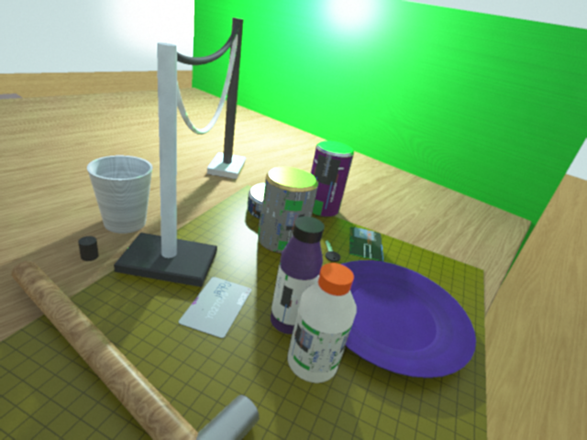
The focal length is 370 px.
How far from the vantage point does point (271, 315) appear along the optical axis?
42.4 cm

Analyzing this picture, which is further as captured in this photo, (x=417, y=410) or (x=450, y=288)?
(x=450, y=288)

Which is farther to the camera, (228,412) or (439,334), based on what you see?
(439,334)

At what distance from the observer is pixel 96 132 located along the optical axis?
82.7 centimetres

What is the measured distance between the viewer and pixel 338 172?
24.02 inches

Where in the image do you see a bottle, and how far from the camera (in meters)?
[296, 271], 0.369 meters

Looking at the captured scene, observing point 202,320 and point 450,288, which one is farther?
point 450,288

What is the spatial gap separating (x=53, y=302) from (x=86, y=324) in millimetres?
49

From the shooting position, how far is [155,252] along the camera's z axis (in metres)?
0.474

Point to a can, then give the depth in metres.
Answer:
(330, 176), 0.612 metres

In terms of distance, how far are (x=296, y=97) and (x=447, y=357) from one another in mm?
850

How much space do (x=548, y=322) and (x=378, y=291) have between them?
5.560ft

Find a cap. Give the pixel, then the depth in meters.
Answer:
(88, 248), 0.454 meters

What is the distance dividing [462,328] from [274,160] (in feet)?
1.794

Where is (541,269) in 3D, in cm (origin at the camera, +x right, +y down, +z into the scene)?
(144.0, 29.0, 213.9)

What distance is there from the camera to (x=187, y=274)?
1.469ft

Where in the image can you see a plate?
[407, 322]

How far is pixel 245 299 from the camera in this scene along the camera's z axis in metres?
0.447

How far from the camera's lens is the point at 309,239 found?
1.170 feet

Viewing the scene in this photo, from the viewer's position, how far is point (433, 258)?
23.60 inches

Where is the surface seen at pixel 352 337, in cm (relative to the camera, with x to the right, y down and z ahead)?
(6.5, 13.0, 40.7)
